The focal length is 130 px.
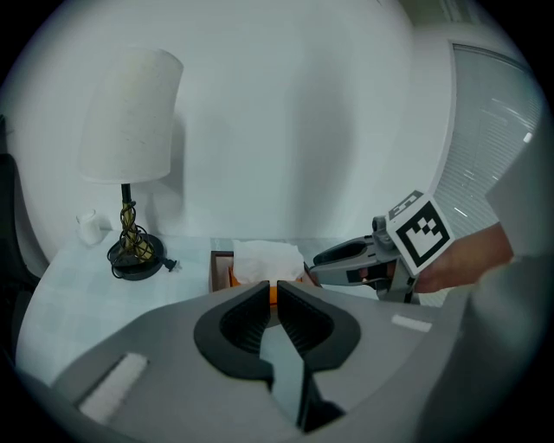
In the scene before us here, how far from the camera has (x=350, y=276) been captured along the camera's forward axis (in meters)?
0.158

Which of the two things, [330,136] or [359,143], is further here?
[359,143]

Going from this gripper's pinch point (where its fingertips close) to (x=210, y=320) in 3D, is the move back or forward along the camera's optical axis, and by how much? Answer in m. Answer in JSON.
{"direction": "back", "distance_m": 0.062}

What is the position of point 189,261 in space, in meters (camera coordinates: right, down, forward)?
(-0.214, 0.101, 0.280)

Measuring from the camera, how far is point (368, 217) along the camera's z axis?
66.4cm

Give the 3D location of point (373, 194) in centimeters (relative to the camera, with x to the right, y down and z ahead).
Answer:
(55.6, -15.3, 63.9)

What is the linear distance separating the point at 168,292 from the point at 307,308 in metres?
0.282

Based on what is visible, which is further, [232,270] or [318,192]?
[318,192]

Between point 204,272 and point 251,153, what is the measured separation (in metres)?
0.316

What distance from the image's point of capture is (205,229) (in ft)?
1.207

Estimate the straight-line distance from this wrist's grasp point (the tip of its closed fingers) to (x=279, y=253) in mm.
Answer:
142

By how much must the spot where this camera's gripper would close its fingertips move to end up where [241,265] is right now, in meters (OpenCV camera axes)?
(-0.064, 0.017, 0.087)

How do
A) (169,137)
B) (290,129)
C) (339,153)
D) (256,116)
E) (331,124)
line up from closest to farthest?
(169,137) → (256,116) → (290,129) → (331,124) → (339,153)

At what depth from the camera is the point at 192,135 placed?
0.229 meters

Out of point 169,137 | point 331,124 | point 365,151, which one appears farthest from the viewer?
point 365,151

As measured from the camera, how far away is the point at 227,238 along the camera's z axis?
414 mm

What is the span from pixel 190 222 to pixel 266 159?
27.7cm

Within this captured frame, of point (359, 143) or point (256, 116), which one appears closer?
point (256, 116)

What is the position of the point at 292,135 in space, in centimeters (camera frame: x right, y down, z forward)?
(4.4, -23.8, 32.4)

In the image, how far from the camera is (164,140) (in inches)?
5.51

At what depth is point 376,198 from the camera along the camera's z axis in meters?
0.628

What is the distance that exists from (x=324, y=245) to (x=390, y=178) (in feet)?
1.703

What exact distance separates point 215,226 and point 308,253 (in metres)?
0.357

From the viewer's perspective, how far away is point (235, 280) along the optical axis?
202 millimetres

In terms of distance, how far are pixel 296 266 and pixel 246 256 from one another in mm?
105

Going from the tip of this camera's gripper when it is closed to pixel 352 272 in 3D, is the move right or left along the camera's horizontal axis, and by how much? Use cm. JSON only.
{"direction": "right", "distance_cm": 9.6}

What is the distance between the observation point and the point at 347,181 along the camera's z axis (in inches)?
20.39
